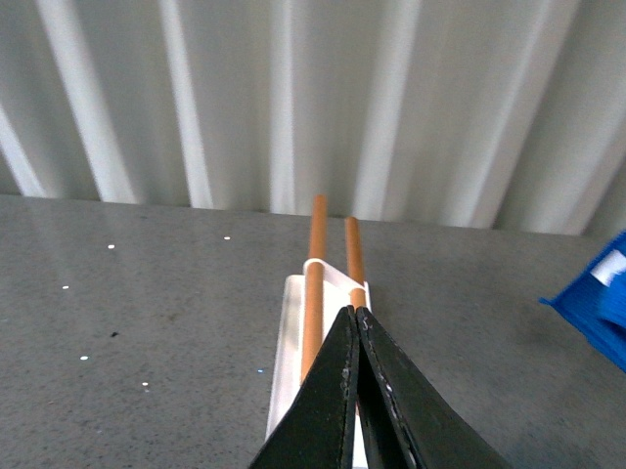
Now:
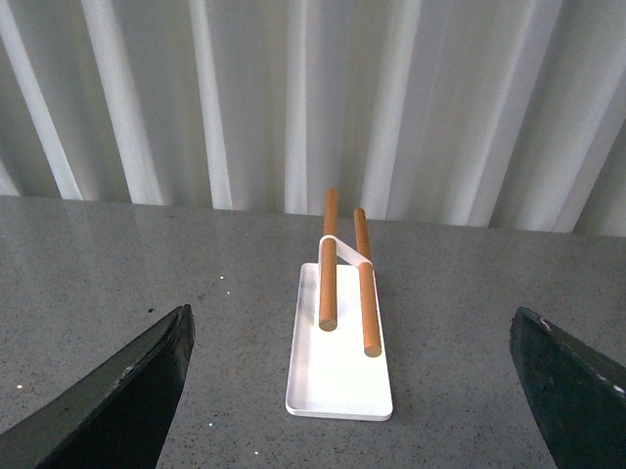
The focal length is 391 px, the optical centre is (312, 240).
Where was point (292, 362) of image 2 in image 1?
[274, 400]
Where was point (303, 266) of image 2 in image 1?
[289, 278]
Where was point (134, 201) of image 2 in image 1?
[103, 199]
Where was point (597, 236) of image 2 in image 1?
[608, 239]
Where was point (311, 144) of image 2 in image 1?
[298, 138]
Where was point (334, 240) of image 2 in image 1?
[321, 265]
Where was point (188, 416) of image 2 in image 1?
out of view
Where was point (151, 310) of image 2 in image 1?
[114, 334]
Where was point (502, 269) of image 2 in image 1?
[507, 279]
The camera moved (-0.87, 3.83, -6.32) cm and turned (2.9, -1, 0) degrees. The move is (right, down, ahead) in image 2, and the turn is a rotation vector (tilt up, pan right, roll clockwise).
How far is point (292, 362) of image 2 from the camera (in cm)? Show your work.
Same point in image 1: (274, 400)
Lens distortion: small
Corrected for the turn = (274, 400) rotated by (-2.9, 1, 0) degrees = (280, 423)
Shift in y = 423 - 362 = 61 px
Pixels from centre = 423 - 240 = 183 px
Depth = (focal length * move down - pixels from centre * move ahead) / shift = (391 * 3.83 - 183 * (-6.32)) / 61 = (1497.53 - (-1156.56)) / 61 = 2654.09 / 61 = 43.5 cm
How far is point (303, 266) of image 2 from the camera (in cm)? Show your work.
Same point in image 1: (289, 278)
Lens distortion: small
Corrected for the turn = (289, 278) rotated by (-2.9, 1, 0) degrees = (296, 298)
Shift in y = 298 - 266 = 32 px
Pixels from centre = 298 - 240 = 58 px
Depth = (focal length * move down - pixels from centre * move ahead) / shift = (391 * 3.83 - 58 * (-6.32)) / 32 = (1497.53 - (-366.56)) / 32 = 1864.09 / 32 = 58.3 cm
